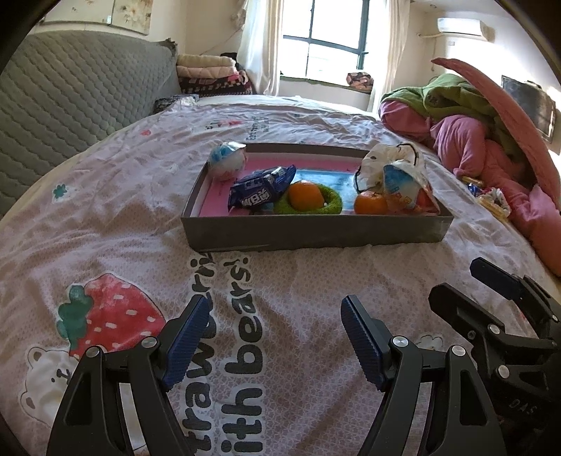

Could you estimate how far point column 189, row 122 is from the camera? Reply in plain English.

In this image, the depth of point column 189, row 122 is roughly 54.1 centimeters.

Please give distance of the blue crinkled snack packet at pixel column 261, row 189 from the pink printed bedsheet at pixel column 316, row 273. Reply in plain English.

The distance from the blue crinkled snack packet at pixel column 261, row 189 to the pink printed bedsheet at pixel column 316, row 273 is 9.8 centimeters.

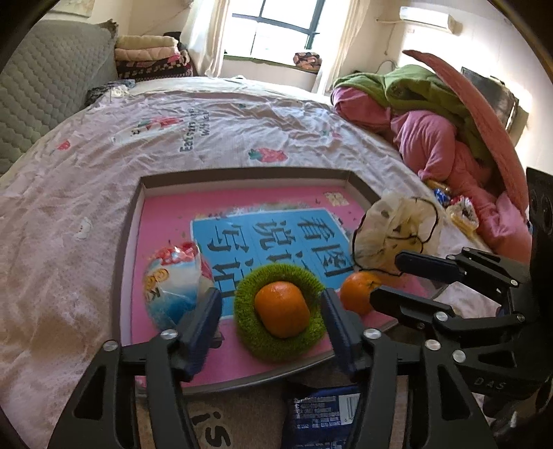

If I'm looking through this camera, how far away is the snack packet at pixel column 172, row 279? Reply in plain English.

The z-distance from the camera to the snack packet at pixel column 172, row 279 is 10.9 centimeters.

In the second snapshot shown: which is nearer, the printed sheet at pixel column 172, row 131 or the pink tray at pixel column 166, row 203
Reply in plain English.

Looking at the printed sheet at pixel column 172, row 131 and the pink tray at pixel column 166, row 203, the camera sits closer to the pink tray.

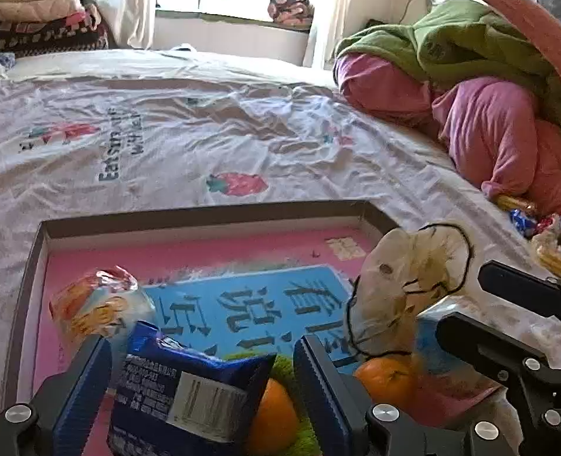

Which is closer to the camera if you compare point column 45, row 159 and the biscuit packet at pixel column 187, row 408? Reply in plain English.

Of point column 45, row 159 and the biscuit packet at pixel column 187, row 408, the shallower in depth is the biscuit packet at pixel column 187, row 408.

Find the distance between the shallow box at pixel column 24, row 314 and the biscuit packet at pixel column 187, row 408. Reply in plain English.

Going straight from the shallow box at pixel column 24, row 314 to the biscuit packet at pixel column 187, row 408 covers 12.8 centimeters.

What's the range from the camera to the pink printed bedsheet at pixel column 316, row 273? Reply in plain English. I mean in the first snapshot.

The scene depth at the pink printed bedsheet at pixel column 316, row 273 is 17.3 centimeters.

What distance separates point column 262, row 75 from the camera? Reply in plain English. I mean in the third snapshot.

The picture puts point column 262, row 75 at a depth of 109.9 centimeters.

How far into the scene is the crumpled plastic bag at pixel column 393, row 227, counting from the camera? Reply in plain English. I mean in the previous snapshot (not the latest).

The depth of the crumpled plastic bag at pixel column 393, row 227 is 17.8 centimeters.

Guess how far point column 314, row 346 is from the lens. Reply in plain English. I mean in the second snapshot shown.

The range from the camera to point column 314, row 346 is 14.5 centimeters.

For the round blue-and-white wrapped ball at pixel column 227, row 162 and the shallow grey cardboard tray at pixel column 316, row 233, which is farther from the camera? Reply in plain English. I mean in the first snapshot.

Of the round blue-and-white wrapped ball at pixel column 227, row 162 and the shallow grey cardboard tray at pixel column 316, row 233, the camera is farther from the round blue-and-white wrapped ball.

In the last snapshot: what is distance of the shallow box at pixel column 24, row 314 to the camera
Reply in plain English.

The depth of the shallow box at pixel column 24, row 314 is 16.8 centimeters.

